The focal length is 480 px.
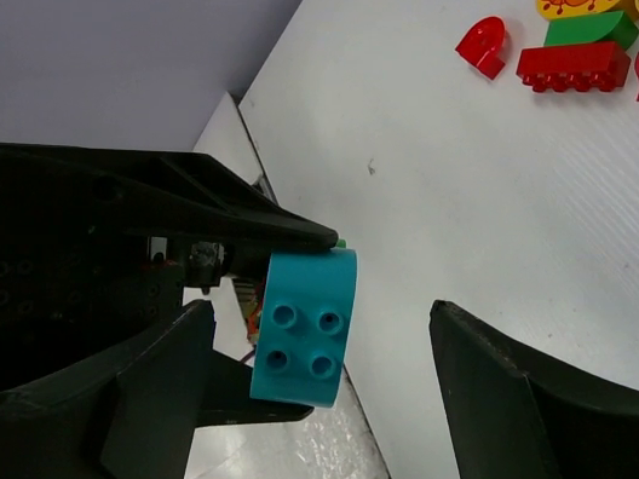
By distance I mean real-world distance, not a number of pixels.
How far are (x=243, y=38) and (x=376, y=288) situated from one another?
0.431 metres

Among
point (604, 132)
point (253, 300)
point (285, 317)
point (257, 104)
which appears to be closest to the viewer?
point (285, 317)

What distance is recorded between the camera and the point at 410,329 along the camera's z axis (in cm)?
42.4

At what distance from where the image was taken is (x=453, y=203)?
40.8 centimetres

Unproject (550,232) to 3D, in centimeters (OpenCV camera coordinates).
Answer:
(16.6, -0.5, 34.2)

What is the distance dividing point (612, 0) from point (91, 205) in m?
0.330

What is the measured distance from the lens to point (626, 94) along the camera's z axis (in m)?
0.315

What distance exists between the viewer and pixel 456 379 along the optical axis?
4.65 inches

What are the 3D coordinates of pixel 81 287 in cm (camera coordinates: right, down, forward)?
(-9.0, 1.8, 18.0)

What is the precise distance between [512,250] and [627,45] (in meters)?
0.157

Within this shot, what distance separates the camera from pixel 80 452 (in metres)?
0.070

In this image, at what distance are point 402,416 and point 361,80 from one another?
0.344 m

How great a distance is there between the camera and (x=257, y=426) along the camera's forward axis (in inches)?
22.68

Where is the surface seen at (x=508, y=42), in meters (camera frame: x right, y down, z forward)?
(0.154, -0.160, 0.386)

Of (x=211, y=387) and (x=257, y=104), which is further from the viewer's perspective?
(x=257, y=104)

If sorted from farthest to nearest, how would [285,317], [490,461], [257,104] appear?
1. [257,104]
2. [285,317]
3. [490,461]

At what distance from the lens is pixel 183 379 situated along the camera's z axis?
11.8 cm

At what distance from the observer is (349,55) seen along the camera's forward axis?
1.764 feet

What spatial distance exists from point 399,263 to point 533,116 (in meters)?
0.167

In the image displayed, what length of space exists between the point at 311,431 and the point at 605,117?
1.301 feet

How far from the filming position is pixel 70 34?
59.5 cm

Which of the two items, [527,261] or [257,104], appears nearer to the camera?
[527,261]

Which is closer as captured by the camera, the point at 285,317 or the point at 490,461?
the point at 490,461
